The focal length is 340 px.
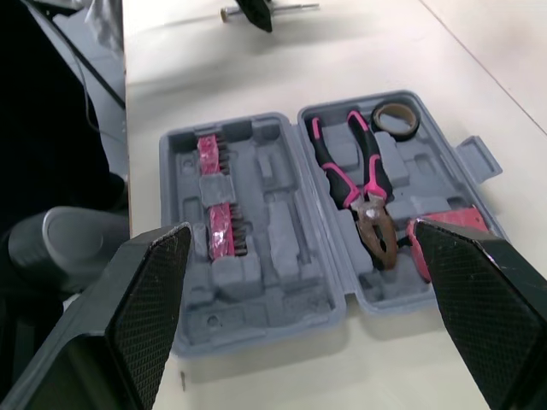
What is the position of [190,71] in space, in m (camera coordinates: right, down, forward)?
(-0.102, -0.163, 0.397)

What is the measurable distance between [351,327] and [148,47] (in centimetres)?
41.5

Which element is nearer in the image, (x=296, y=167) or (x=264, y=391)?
(x=264, y=391)

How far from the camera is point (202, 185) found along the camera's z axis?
28.6 centimetres

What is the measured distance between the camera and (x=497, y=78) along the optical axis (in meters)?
0.371

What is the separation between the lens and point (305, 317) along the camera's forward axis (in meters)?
0.222

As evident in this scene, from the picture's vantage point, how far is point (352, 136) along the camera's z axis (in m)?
0.313

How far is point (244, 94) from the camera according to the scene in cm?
36.8

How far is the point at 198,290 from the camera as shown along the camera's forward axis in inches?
9.58

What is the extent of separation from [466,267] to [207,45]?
430mm

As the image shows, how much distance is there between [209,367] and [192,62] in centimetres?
34.3

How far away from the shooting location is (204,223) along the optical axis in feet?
0.883

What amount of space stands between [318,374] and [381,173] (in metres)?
0.161

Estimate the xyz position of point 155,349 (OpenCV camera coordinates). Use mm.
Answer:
(-27, 31, 73)

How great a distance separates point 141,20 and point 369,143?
0.380 m

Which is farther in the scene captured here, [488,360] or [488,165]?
[488,165]

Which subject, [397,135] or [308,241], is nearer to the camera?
[308,241]

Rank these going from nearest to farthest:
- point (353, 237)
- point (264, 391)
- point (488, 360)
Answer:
point (488, 360)
point (264, 391)
point (353, 237)

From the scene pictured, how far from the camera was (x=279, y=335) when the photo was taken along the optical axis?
22.2 centimetres

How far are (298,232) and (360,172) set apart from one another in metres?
0.080

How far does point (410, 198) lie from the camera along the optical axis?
26.6cm

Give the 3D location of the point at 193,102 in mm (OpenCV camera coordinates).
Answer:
(-91, -115, 367)

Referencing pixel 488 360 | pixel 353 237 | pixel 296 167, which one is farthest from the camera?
pixel 296 167
